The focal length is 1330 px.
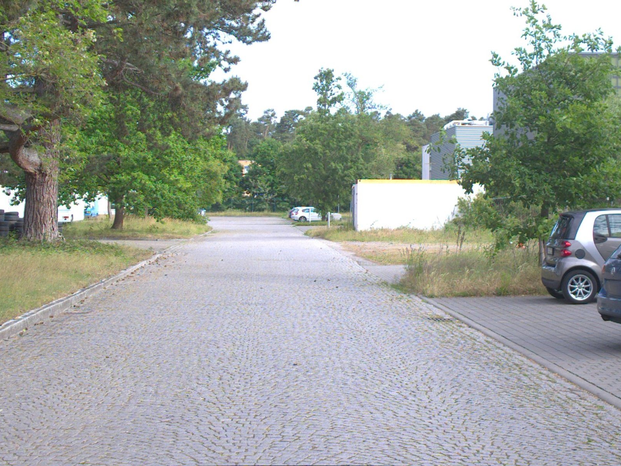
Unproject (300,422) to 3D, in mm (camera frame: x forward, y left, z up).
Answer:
(9458, 70, -1336)

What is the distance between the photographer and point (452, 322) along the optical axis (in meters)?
18.8

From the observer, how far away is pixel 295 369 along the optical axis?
1238 centimetres

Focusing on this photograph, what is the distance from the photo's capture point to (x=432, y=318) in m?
19.9

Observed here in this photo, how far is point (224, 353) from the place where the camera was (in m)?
13.8

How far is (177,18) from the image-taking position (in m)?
27.8

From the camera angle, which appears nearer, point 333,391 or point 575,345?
point 333,391

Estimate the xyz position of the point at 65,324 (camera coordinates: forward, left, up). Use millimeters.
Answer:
(17900, 3303, -1221)

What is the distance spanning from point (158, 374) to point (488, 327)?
734cm

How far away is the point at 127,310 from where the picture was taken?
66.3ft

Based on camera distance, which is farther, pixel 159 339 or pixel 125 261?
pixel 125 261

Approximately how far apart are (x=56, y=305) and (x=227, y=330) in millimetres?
4004

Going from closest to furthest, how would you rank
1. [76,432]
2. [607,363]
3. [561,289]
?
[76,432]
[607,363]
[561,289]

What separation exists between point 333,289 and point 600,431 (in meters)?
15.8

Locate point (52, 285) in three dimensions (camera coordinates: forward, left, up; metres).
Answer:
(21.71, 4.21, -0.85)

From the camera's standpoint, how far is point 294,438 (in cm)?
876

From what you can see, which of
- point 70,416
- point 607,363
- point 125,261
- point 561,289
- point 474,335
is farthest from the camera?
point 125,261

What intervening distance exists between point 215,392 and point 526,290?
1423 centimetres

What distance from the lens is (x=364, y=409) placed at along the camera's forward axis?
999cm

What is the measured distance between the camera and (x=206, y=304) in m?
20.7

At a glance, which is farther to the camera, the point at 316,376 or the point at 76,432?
the point at 316,376

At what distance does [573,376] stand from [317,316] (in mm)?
6317

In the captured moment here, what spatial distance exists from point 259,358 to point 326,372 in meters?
1.28
